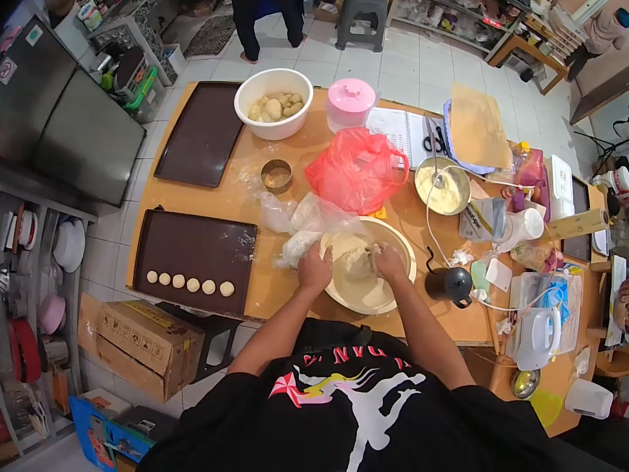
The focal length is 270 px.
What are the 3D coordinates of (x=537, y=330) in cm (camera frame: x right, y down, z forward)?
(61.6, 25.6, 52.5)

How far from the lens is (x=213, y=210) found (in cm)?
71.2

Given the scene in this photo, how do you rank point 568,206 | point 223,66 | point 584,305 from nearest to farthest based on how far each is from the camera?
point 568,206 → point 584,305 → point 223,66

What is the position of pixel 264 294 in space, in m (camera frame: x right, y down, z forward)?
(-0.129, 0.149, 0.672)

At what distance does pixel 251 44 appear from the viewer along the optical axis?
60.56 inches

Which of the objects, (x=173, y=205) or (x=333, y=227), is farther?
(x=173, y=205)

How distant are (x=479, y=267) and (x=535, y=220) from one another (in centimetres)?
22.9

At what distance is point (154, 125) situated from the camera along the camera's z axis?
151.4 centimetres

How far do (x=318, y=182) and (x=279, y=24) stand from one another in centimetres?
185.2

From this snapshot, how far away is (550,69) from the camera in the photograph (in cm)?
150.4

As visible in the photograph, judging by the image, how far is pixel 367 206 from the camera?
0.643 metres

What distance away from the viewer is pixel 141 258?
0.678 m

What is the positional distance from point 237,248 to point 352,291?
1.054 ft

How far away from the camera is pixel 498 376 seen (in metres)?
0.629

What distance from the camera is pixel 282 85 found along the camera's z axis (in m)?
0.761

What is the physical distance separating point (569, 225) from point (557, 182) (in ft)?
0.711

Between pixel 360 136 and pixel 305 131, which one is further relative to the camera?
pixel 305 131

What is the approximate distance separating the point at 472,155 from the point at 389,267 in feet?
1.501

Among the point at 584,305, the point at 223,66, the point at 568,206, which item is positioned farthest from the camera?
the point at 223,66

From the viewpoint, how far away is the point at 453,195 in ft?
2.240

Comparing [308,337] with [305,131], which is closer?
[308,337]

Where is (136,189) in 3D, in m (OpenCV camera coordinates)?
(-1.169, -0.315, 1.454)

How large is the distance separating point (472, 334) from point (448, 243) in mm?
283
